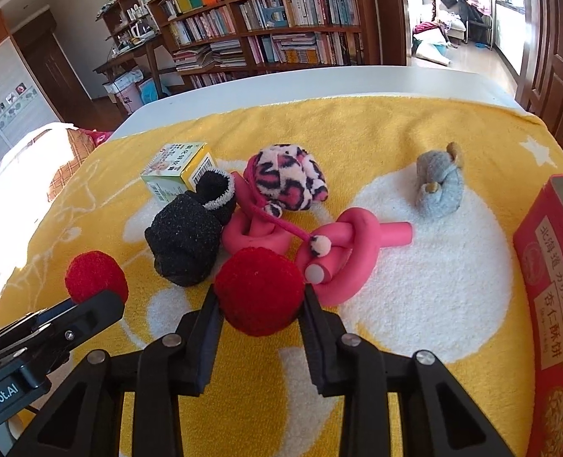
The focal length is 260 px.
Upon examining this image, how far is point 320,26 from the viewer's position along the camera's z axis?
1031 mm

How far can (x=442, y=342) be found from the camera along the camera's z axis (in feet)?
0.372

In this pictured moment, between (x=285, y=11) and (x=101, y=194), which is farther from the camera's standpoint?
(x=285, y=11)

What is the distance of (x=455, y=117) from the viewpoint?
9.16 inches

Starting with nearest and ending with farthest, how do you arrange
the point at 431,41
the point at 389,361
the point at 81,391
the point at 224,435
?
the point at 81,391, the point at 389,361, the point at 224,435, the point at 431,41

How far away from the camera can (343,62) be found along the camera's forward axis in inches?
46.57

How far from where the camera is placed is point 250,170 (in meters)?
0.157

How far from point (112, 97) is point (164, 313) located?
3.415 meters

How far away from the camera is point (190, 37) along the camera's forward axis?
1494 mm

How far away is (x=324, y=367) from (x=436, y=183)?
0.426 ft

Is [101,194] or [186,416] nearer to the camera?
[186,416]

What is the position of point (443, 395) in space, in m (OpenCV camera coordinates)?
(0.051, 0.050, 0.054)

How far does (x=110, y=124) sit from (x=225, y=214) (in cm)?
334.1

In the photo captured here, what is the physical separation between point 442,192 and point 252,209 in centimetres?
12.3

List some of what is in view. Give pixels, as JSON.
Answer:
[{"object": "red open-topped biscuit tin", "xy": [554, 287]}]

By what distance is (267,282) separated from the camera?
0.100 m

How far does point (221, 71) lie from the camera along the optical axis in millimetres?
1640

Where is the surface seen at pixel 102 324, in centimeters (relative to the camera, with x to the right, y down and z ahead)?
(-9.3, 5.1, 10.5)
